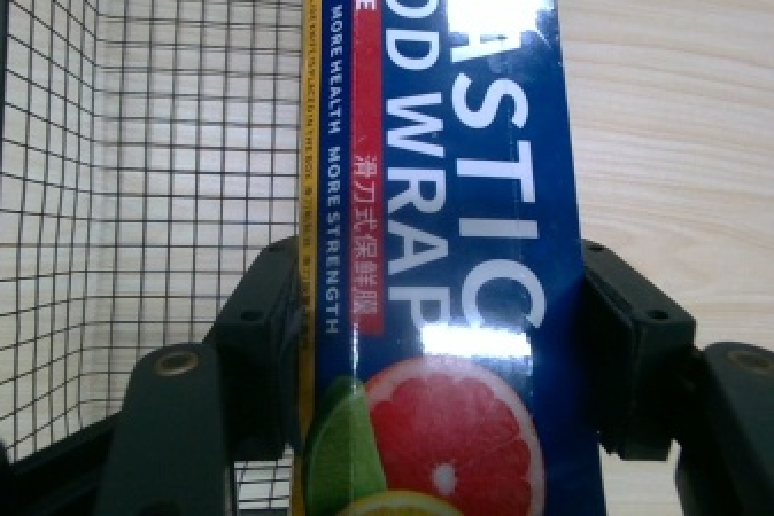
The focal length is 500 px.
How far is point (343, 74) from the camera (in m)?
0.09
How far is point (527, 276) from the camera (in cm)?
8.6
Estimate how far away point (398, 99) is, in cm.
9.0
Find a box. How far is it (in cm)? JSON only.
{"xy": [451, 432], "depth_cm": 7.7}
